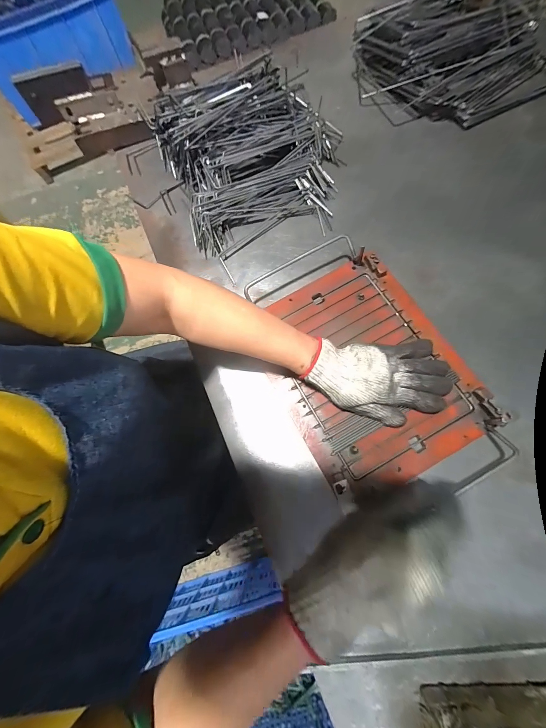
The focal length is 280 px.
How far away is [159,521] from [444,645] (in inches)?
13.45

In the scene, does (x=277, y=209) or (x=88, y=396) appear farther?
(x=277, y=209)

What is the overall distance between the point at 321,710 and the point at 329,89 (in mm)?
1573

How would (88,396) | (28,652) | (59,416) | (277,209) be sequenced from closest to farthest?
1. (28,652)
2. (59,416)
3. (88,396)
4. (277,209)

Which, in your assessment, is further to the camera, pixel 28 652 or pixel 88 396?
pixel 88 396

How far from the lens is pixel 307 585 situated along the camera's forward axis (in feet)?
0.656

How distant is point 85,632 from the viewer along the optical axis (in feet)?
0.555

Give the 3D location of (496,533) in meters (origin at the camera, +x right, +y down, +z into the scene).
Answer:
(0.265, 0.201, 0.333)

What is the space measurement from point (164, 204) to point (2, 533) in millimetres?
550

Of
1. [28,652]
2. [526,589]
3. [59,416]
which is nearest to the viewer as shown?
[28,652]

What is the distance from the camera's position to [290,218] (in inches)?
19.52

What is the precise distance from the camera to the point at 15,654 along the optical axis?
13.7 centimetres

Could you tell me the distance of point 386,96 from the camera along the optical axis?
554 millimetres

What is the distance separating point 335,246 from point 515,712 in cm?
58.0

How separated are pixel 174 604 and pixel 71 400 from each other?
3.012 feet

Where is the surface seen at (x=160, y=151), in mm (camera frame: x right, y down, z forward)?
(-221, -418, 547)

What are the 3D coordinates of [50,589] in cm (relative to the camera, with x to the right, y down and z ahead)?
(-12.6, 12.8, 15.8)

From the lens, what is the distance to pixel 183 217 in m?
0.524

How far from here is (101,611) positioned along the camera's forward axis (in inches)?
7.12

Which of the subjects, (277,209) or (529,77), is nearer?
(277,209)

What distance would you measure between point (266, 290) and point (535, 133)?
0.592 meters

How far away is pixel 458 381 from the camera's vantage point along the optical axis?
0.380 metres

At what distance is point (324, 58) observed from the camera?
60.5 centimetres
